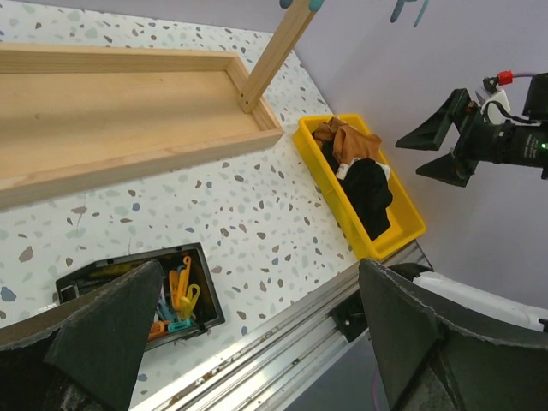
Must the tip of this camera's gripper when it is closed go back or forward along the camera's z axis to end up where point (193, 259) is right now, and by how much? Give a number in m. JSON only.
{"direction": "forward", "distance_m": 0.340}

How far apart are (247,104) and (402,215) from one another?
505mm

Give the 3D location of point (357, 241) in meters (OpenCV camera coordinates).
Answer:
(0.178, 0.077, 0.763)

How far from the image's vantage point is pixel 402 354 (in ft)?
0.327

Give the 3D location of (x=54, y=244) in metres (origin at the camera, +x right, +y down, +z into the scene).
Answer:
(-0.309, 0.050, 0.454)

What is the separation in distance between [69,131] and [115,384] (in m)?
0.545

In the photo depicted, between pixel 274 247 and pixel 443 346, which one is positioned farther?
pixel 274 247

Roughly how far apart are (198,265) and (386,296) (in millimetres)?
400

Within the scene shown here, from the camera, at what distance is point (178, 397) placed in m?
0.452

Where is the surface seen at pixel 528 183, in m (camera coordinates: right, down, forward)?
(0.533, -0.053, 0.706)

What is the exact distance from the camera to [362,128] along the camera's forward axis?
93.1cm

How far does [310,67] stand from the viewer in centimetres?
101.9

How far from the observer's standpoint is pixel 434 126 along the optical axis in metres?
0.512

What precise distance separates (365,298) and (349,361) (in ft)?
1.834

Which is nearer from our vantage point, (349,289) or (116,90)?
(116,90)

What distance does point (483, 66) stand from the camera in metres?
0.710

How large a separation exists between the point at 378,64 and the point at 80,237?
2.597 ft

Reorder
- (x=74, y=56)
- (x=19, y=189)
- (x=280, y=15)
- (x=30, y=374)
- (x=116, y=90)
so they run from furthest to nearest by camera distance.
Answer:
(x=280, y=15)
(x=116, y=90)
(x=74, y=56)
(x=19, y=189)
(x=30, y=374)

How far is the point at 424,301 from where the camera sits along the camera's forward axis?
94mm

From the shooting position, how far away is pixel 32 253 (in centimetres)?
43.6

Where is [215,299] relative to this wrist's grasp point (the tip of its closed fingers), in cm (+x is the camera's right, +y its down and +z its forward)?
(-8.0, 10.1, 31.2)

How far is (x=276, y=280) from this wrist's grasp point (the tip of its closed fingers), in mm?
486

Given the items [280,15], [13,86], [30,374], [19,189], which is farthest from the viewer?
[280,15]

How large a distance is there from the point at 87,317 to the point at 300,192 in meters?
0.686

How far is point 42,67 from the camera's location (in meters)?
0.539

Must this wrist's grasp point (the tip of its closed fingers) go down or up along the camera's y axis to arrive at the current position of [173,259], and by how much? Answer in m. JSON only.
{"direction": "down", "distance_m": 0.048}

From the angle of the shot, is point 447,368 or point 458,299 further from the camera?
point 458,299
